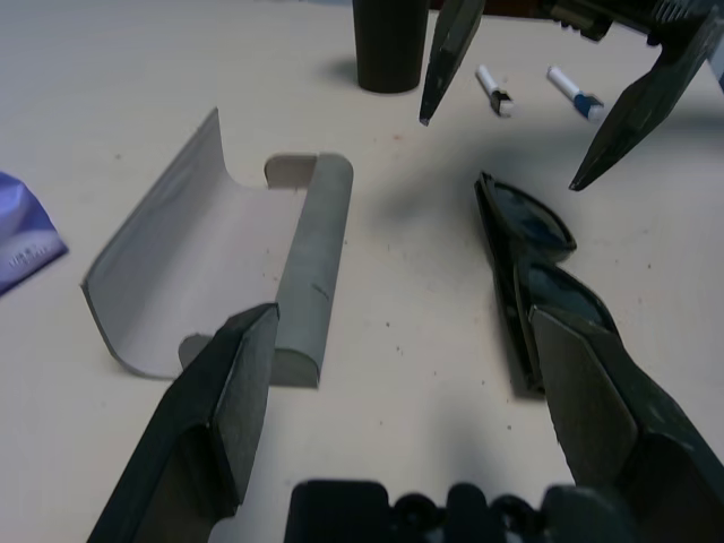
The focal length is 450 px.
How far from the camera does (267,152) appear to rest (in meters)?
0.328

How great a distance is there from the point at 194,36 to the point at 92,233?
426 millimetres

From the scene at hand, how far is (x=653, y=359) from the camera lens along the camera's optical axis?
18.1cm

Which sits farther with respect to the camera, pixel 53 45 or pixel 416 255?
pixel 53 45

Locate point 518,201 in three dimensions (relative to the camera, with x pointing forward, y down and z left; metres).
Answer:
(0.245, -0.039, -0.086)

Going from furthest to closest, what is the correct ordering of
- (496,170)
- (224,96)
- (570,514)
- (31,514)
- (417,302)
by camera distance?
(224,96) > (496,170) > (417,302) > (31,514) > (570,514)

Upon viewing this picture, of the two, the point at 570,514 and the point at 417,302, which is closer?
the point at 570,514

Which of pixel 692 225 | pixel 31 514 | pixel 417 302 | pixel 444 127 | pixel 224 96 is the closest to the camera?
pixel 31 514

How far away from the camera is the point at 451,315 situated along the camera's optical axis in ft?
0.669

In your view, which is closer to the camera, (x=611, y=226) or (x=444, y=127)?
(x=611, y=226)

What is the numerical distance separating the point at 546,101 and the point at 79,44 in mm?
563

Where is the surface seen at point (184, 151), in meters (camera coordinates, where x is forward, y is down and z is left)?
(0.220, -0.060, 0.089)

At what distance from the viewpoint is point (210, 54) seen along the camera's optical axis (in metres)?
0.509

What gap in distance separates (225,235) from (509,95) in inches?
11.48

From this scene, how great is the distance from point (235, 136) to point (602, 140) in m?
0.270

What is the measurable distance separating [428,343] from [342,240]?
76 mm

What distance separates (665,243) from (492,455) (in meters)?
0.165

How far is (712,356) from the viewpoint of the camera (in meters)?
0.182

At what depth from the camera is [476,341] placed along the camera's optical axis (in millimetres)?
192

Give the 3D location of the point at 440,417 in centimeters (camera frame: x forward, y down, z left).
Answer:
(16.5, 5.5, -2.9)

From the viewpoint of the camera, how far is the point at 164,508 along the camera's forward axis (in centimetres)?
6.5

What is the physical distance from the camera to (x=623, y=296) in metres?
0.209

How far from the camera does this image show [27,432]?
0.165 metres
